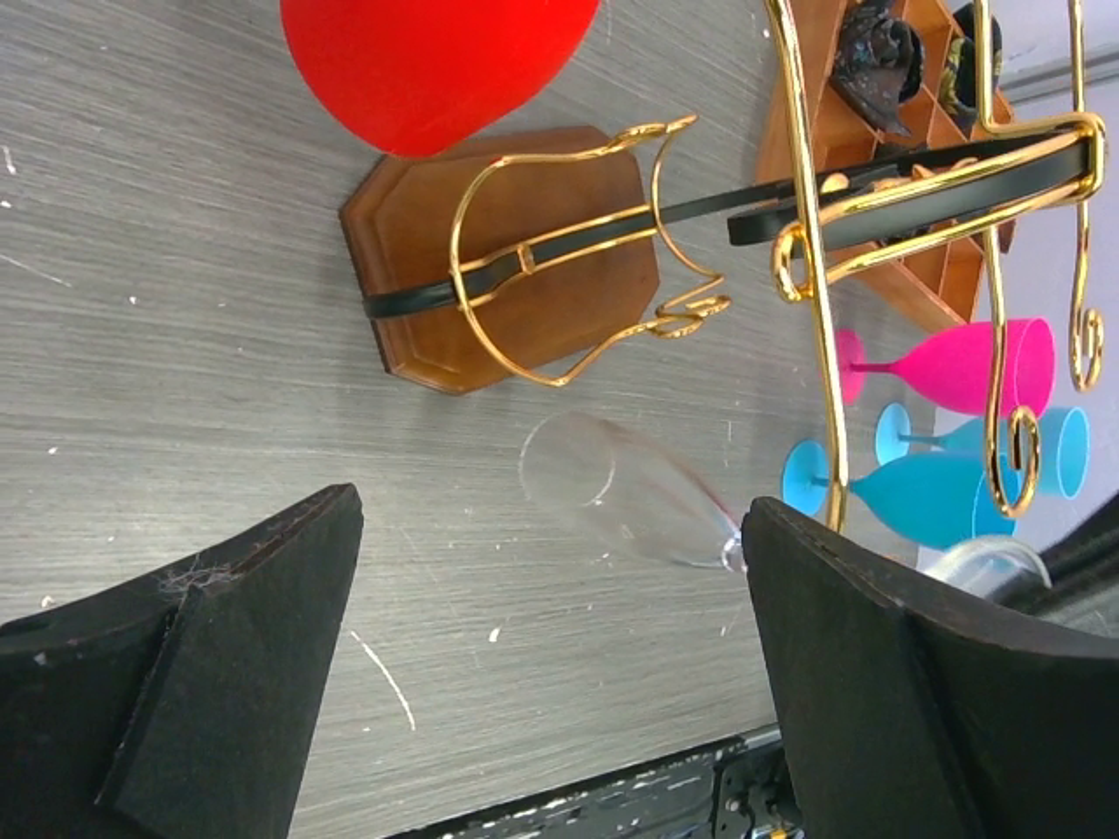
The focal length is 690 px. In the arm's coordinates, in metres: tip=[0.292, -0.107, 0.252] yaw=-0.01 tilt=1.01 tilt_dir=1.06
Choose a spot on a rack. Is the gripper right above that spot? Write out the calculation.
Rack: pixel (411, 236)
Spot straight below the gripper: (259, 436)
Offset right in the image ≈ 0.074 m
Offset up in the image ≈ 0.107 m
Image right, in the arm's axes = (cos(yaw), sin(yaw)) = (cos(-0.01), sin(-0.01)) = (1.000, -0.010)
Image up, in the arm's axes = (-sin(yaw), cos(yaw)) = (0.010, 1.000)
Move = offset right * image right + offset up * image up = 0.074 * (1.000, -0.010) + 0.107 * (0.010, 1.000) = (0.075, 0.106) m
Goal = tip + move = (0.292, -0.107) + (0.075, 0.106) = (0.367, -0.001) m
Length of the move = sqrt(0.075^2 + 0.106^2) = 0.130 m
Lined up (within 0.02 m)? 0.130 >= 0.02, so no
